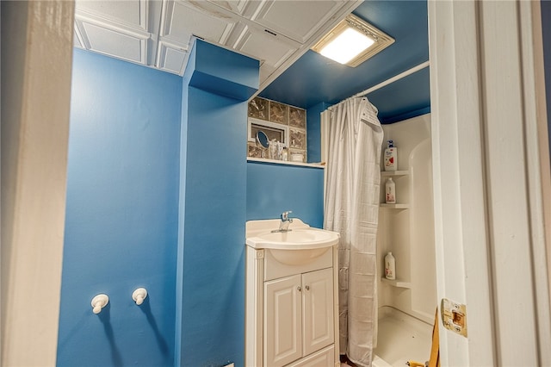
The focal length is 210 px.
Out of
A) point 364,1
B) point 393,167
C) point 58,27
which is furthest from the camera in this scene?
point 393,167

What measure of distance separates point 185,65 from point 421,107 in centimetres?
194

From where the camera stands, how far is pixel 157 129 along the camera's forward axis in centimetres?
119

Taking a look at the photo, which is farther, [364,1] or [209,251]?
[209,251]

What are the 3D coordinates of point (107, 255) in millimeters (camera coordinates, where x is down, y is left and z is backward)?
(358, 838, -1051)

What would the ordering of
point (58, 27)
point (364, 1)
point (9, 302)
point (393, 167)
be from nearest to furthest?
1. point (9, 302)
2. point (58, 27)
3. point (364, 1)
4. point (393, 167)

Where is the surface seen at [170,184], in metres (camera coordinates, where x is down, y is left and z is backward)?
(0.01, 0.60, -1.21)

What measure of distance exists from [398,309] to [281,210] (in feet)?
5.31

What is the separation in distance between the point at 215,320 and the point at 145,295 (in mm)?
388

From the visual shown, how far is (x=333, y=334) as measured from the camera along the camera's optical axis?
1.29 m

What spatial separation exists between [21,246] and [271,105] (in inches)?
67.5

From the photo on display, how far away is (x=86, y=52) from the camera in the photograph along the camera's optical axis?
104cm

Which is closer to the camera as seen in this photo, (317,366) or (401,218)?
(317,366)

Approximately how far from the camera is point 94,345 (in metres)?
1.01

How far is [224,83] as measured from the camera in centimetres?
107

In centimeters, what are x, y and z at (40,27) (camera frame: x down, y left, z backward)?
(-17, 25, -23)

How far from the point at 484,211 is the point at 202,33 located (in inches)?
44.9

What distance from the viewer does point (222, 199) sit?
1138 mm

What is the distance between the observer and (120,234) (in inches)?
42.5

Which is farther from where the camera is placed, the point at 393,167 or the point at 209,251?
the point at 393,167

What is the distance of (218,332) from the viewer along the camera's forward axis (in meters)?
1.10

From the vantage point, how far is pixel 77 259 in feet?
3.26

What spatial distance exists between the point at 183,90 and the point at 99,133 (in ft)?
1.57
